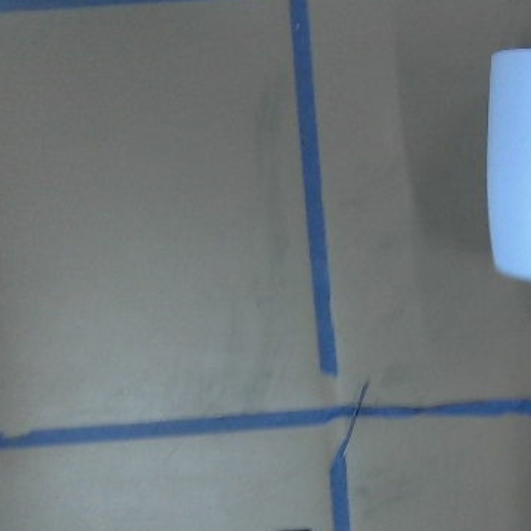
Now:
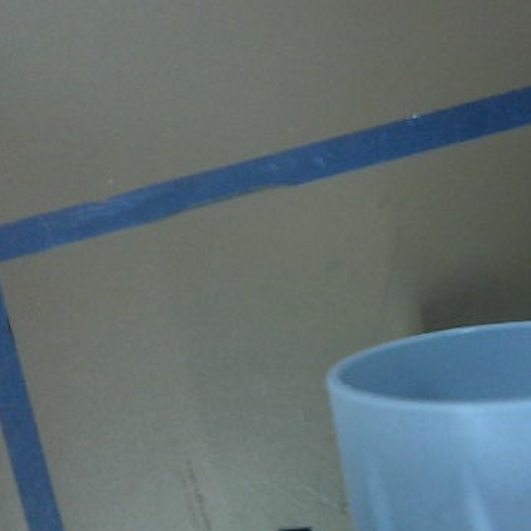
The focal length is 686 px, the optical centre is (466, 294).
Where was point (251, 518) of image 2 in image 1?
[416, 145]
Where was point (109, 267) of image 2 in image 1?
[367, 5]
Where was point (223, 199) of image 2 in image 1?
out of view
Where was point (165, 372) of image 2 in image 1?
[386, 64]
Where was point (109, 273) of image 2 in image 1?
[366, 8]
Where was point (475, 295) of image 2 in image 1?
out of view
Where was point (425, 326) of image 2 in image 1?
hidden
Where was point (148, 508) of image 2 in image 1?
[365, 131]
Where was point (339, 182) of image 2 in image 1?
out of view
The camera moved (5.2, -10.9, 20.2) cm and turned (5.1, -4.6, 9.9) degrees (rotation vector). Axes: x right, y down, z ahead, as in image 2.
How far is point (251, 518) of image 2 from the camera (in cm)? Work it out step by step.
In image 1: (416, 145)
Lens distortion: small
Without the rotation = (416, 145) rotated by (-5.1, 4.6, -9.9) degrees = (452, 214)
Disparity in y = 214 − 518 = -304 px
Pixels from centre = 214 − 294 = -80 px
Depth = (focal length × move down − pixels from centre × move ahead) ÷ disparity = (686 × (-10.9) − (-80) × 20.2) ÷ (-304) = (-7477.4 − (-1616)) ÷ (-304) = -5861.4 ÷ (-304) = 19.3 cm
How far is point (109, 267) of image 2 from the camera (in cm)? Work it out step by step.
In image 1: (367, 5)
Lens distortion: small
Without the rotation = (367, 5) rotated by (-5.1, 4.6, -9.9) degrees = (384, 92)
Disparity in x = 384 − 109 = 275 px
Pixels from centre = 384 − 466 = -82 px
Depth = (focal length × move right − pixels from centre × move ahead) ÷ disparity = (686 × 5.2 − (-82) × 20.2) ÷ 275 = (3567.2 − (-1656.4)) ÷ 275 = 5223.6 ÷ 275 = 19.0 cm
